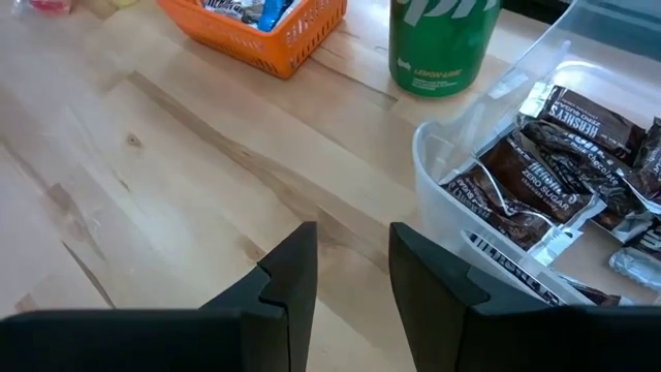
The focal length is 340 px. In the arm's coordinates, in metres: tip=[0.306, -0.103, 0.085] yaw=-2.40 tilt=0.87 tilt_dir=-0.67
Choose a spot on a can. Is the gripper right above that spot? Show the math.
Can: pixel (441, 29)
Where the gripper would land: (379, 295)
Offset right in the picture ~ 0.047 m
Offset up in the picture ~ 0.129 m
Picture right, in the arm's axes = (cos(yaw), sin(yaw)) = (cos(-2.40), sin(-2.40)) = (-0.737, -0.675)
Picture up, in the arm's axes = (-sin(yaw), cos(yaw)) = (0.675, -0.737)
Move = offset right * picture right + offset up * picture up = 0.047 * (-0.737, -0.675) + 0.129 * (0.675, -0.737) = (0.052, -0.127) m
Target = tip + move = (0.306, -0.103) + (0.052, -0.127) = (0.358, -0.230) m
Distance to move = sqrt(0.052**2 + (-0.127)**2) = 0.137 m
Lined up (within 0.02 m)? 0.137 >= 0.02, so no
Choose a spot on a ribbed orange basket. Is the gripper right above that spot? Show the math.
Ribbed orange basket: pixel (274, 51)
Where the gripper would land: (379, 295)
Offset right in the picture ~ -0.059 m
Offset up in the picture ~ 0.159 m
Picture right, in the arm's axes = (cos(yaw), sin(yaw)) = (cos(-2.40), sin(-2.40)) = (-0.737, -0.675)
Picture up, in the arm's axes = (-sin(yaw), cos(yaw)) = (0.675, -0.737)
Move = offset right * picture right + offset up * picture up = -0.059 * (-0.737, -0.675) + 0.159 * (0.675, -0.737) = (0.151, -0.077) m
Target = tip + move = (0.306, -0.103) + (0.151, -0.077) = (0.457, -0.180) m
Distance to move = sqrt(0.151**2 + (-0.077)**2) = 0.169 m
Lined up (within 0.02 m)? 0.169 >= 0.02, so no
